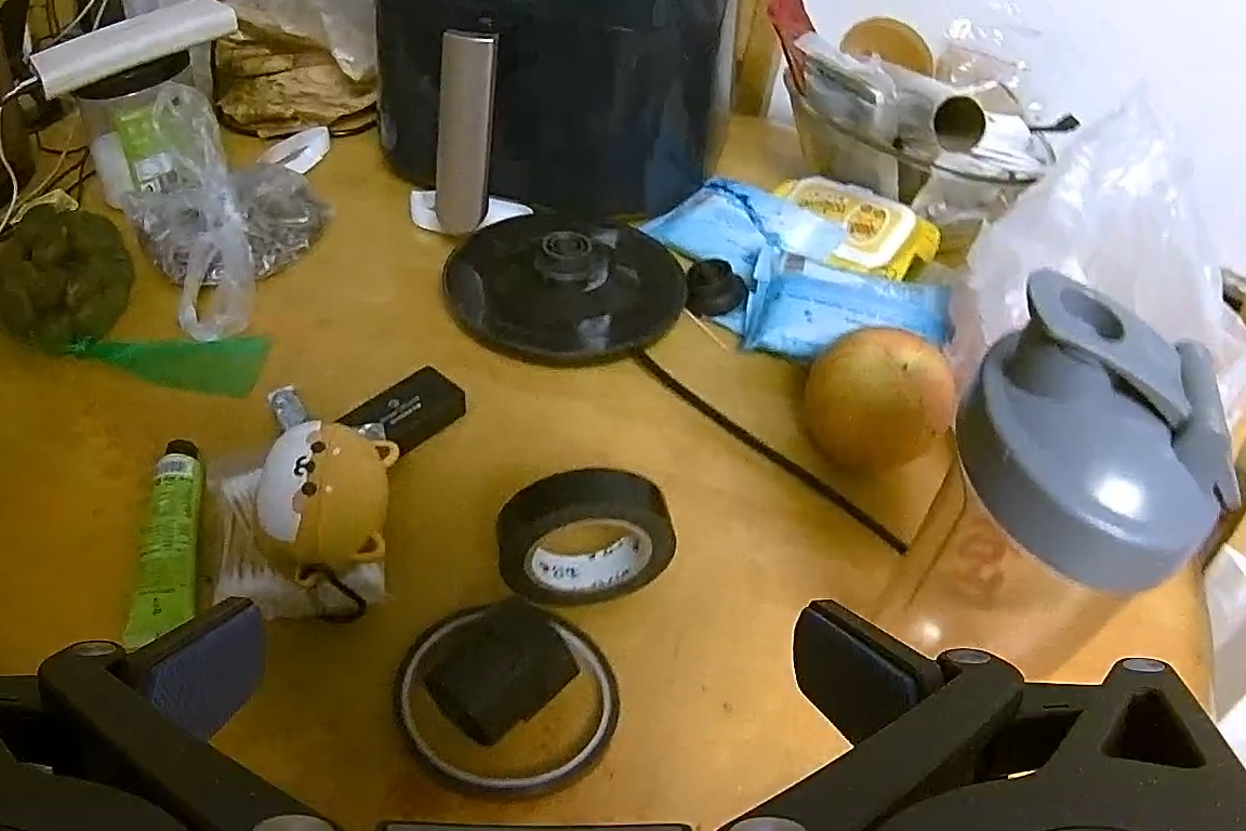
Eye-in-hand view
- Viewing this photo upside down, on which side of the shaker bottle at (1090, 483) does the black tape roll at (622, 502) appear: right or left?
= right
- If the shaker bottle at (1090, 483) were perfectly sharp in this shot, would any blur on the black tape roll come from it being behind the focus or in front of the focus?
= behind the focus
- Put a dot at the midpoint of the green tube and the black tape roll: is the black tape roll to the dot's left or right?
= right
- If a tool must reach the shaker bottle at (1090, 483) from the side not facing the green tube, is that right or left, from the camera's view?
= right
